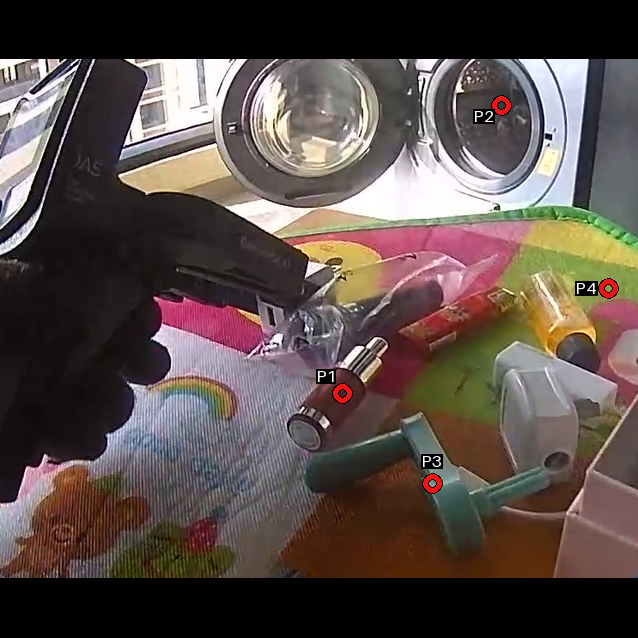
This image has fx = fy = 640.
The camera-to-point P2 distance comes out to 58.9 inches.
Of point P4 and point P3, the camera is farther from point P4.
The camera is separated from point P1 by 11.3 inches.
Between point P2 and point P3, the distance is 57.4 inches.
